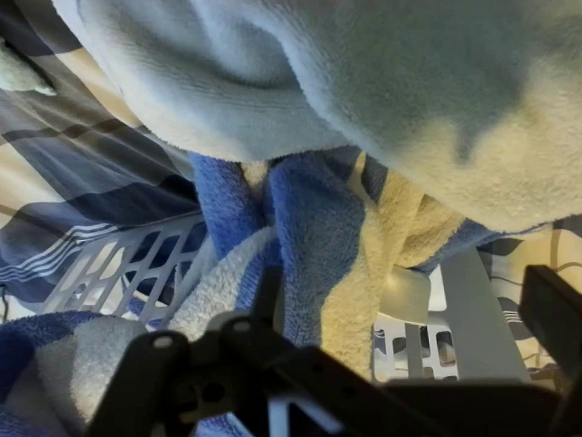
Q1. Give me the range from the camera to the spot at (281, 410). Answer in cm. Number only.
A1. 9.6

Q2. Pick the nearer of the spot at (23, 332) and the spot at (579, 343).
A2. spot at (579, 343)

Q3. Less than 20 cm between the lens and the spot at (495, 300)? True or false?
A3. false

Q4. Estimate how far the spot at (486, 233) lies from the spot at (579, 343) in the physical scene. Answer in cm. Number only.
A4. 16.7

Q5. Measure how far the spot at (134, 282) and the spot at (23, 332) are from each other. Answer in cm. Number only.
A5. 17.0

